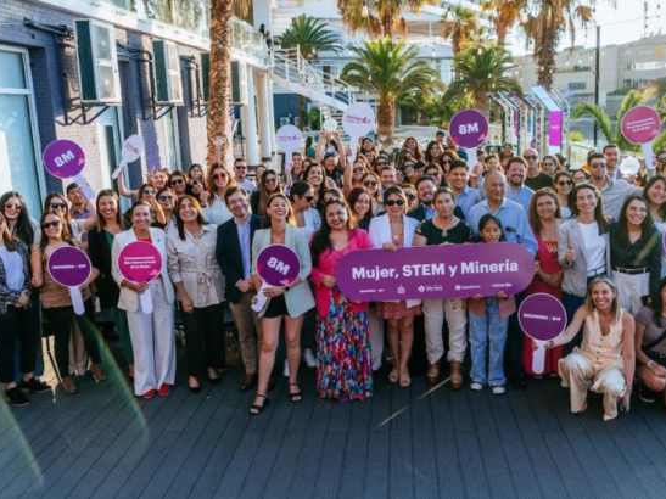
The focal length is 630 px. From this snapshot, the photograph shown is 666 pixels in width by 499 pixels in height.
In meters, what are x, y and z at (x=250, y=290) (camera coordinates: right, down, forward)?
(-0.72, 0.35, 5.53)

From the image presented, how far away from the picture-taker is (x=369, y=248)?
5186mm

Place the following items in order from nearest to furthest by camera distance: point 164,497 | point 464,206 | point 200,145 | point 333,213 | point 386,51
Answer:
point 164,497, point 333,213, point 464,206, point 200,145, point 386,51

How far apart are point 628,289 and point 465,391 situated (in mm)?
1613

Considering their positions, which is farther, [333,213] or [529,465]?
[333,213]

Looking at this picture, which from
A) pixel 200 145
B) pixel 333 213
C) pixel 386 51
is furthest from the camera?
pixel 386 51

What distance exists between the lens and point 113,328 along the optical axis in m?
6.99

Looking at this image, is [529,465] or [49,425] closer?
[529,465]

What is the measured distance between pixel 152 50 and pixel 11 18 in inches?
205

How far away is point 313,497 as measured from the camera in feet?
13.4

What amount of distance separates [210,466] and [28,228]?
272 cm

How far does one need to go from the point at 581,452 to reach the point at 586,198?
6.75ft

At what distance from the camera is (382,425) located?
16.3 feet

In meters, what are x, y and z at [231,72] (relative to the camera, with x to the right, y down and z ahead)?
(-3.10, -5.44, 19.56)

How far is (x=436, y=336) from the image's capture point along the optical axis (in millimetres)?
5617

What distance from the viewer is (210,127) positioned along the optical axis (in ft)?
42.2

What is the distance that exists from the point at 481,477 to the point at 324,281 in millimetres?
1911

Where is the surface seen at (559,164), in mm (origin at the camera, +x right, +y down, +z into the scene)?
(3097, -1158, 8602)

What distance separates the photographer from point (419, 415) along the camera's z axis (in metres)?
5.10

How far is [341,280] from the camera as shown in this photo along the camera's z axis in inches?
201

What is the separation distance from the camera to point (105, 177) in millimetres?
12111

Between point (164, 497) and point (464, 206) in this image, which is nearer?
point (164, 497)

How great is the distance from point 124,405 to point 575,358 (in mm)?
3788
